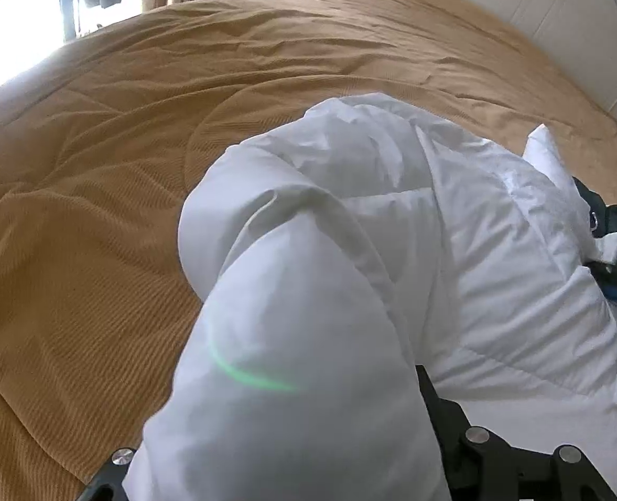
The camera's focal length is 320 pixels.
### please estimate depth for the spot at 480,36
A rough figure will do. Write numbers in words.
Eighty centimetres.

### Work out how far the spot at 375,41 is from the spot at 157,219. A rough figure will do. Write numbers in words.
Forty-three centimetres.

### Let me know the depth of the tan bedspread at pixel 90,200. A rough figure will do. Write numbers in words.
Eighteen centimetres.

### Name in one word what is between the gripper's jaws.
Fabric

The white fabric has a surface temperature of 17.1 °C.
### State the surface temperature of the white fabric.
The white fabric has a surface temperature of 17.1 °C.

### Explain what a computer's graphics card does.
A graphics card processes and renders images so they can be shown on a display.

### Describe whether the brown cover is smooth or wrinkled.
Wrinkled

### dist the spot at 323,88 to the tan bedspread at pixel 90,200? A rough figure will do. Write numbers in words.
Twenty-three centimetres.

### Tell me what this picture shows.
A gripper's black jaws are at a bunched-up piece of white fabric above a brown textured cover, with another dark device at the right edge.

